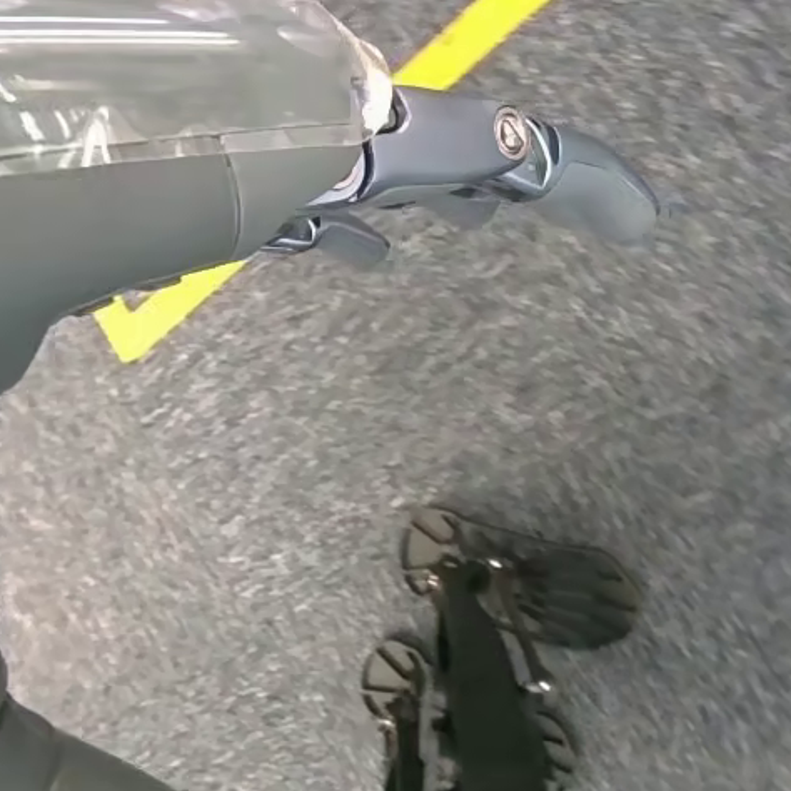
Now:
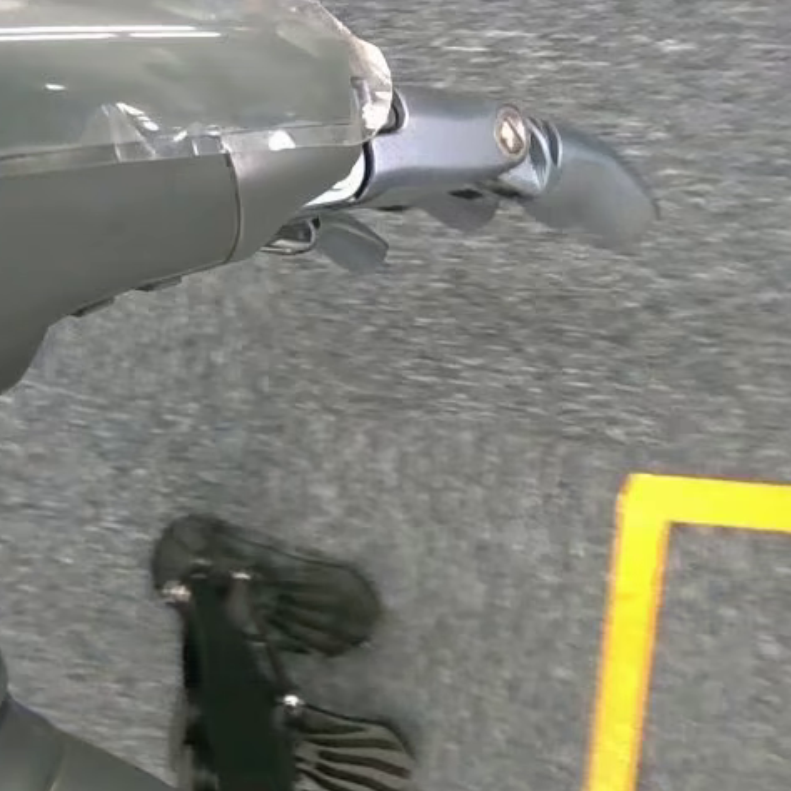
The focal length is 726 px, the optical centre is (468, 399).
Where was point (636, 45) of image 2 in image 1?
out of view
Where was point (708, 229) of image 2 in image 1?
out of view
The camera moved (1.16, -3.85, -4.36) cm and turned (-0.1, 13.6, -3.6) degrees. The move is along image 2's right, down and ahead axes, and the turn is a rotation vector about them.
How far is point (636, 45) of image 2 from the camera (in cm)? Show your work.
Same point in image 1: out of view, so can't triangulate
Depth by eye ≈ 66.7 cm
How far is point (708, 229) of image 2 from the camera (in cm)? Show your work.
Same point in image 1: out of view, so can't triangulate
Depth by eye ≈ 66.7 cm
